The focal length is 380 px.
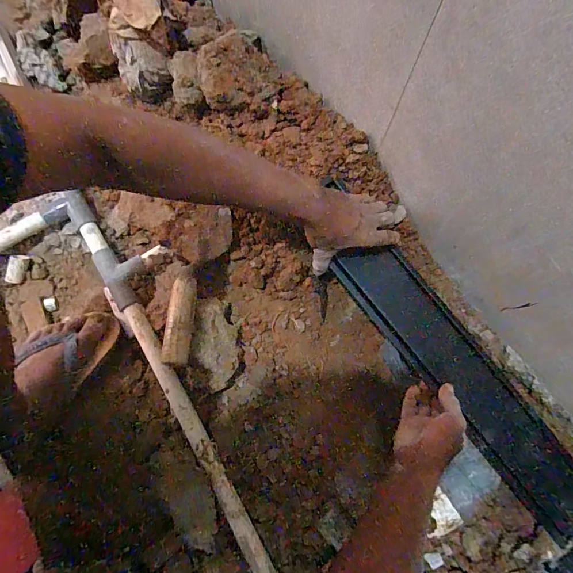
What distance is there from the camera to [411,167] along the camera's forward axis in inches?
21.01

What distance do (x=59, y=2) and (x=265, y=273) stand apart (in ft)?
1.923

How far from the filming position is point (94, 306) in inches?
24.70

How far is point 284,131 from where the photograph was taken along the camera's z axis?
0.583 m

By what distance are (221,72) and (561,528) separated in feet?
2.700

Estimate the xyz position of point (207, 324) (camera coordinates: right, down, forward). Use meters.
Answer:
(-0.108, 0.052, 0.520)

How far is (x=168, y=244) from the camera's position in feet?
1.900

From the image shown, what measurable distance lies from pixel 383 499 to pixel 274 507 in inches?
5.92

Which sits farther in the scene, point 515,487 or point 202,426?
point 515,487

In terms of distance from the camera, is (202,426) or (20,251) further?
(20,251)

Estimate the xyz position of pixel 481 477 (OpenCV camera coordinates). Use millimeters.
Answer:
(310, 303, 606)

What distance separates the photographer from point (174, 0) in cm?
67.7

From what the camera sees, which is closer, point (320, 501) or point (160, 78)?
point (320, 501)

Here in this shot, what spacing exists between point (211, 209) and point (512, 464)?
611mm

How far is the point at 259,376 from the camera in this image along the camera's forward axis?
0.553 metres

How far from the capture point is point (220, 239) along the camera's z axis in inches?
22.30

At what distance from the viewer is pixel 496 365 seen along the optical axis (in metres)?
0.611

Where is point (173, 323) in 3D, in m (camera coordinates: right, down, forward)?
(-0.148, 0.048, 0.498)

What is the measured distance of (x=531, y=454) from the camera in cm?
59.2

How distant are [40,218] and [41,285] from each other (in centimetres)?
11.1

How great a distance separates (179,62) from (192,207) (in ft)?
0.706
